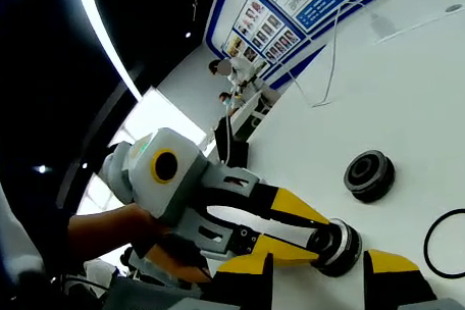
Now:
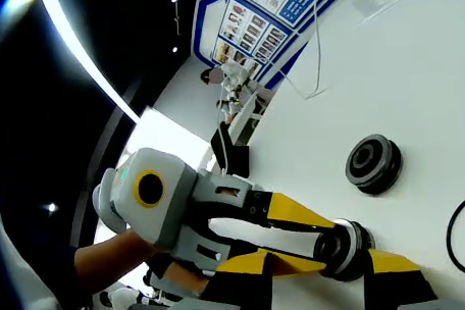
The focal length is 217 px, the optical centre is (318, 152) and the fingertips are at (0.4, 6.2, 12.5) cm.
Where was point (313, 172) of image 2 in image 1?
[312, 176]
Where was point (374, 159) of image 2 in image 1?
[371, 171]
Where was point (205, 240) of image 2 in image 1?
[208, 222]
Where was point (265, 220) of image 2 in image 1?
[268, 211]
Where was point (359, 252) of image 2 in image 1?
[348, 249]
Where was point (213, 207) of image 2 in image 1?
[219, 194]
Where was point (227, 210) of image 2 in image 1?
[233, 198]
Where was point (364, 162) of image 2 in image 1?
[361, 173]
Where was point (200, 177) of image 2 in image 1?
[210, 165]
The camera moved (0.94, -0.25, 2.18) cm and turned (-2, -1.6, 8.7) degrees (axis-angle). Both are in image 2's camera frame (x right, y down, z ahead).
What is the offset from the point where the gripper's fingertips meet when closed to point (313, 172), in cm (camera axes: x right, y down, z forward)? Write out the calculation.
Match in image 1: (312, 176)
Lens distortion: small
Corrected for the turn = (312, 176) rotated by (2, 1.6, -8.7) degrees = (321, 169)
Shift in x = 321 - 313 = 8 px, too small to triangulate
Estimated depth ≈ 24.5 cm
Right of the camera = (x - centre x) * depth / focal length = (313 - 318) * 24.5 / 217 = -0.6 cm
Down from the camera = (y - centre y) * depth / focal length = (172 - 152) * 24.5 / 217 = 2.3 cm
From the fingertips = (right, down, depth) - fingertips = (-0.6, 2.3, 24.5) - (0.4, 6.2, 12.5) = (-1.0, -3.9, 12.0) cm
Would the fingertips close on that exact spot? no
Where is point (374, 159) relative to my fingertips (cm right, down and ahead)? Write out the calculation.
Match in image 1: (371, 171)
Lens distortion: small
Corrected for the turn = (371, 171) rotated by (2, 1.6, -8.7) degrees = (379, 155)
Shift in x = 379 - 374 = 5 px, too small to triangulate
Estimated depth ≈ 14.1 cm
Right of the camera ≈ 3.8 cm
Down from the camera ≈ 0.5 cm
From the fingertips = (right, down, depth) - fingertips = (3.8, 0.5, 14.1) - (0.4, 6.2, 12.5) = (3.4, -5.7, 1.6) cm
Would the fingertips close on that exact spot? no
